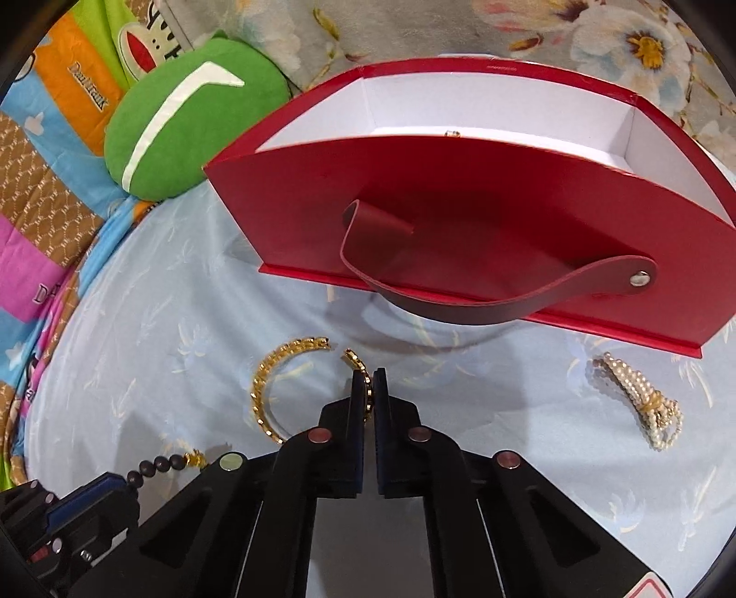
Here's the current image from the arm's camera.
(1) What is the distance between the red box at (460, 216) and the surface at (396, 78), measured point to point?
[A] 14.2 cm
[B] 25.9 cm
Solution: [B] 25.9 cm
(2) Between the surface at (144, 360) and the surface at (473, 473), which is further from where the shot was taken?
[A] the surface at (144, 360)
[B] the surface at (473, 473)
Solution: [A] the surface at (144, 360)
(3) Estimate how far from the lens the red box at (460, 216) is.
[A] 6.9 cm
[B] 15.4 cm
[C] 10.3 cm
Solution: [C] 10.3 cm
